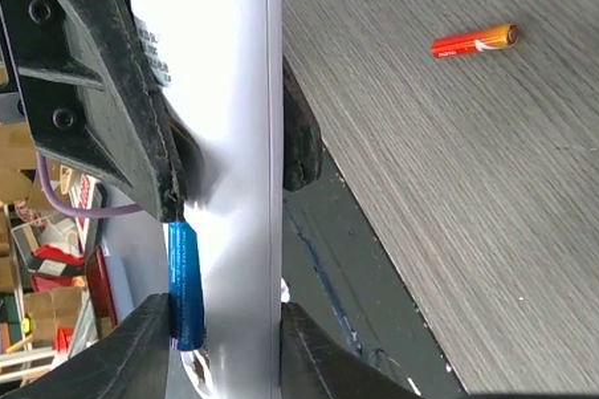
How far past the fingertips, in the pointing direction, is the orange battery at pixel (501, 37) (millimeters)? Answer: 145 mm
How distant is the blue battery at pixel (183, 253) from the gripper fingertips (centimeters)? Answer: 3 cm
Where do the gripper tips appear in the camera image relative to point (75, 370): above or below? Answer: above
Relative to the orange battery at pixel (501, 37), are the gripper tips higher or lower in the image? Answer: lower
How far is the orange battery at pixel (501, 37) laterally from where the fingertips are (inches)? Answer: right by 5 in
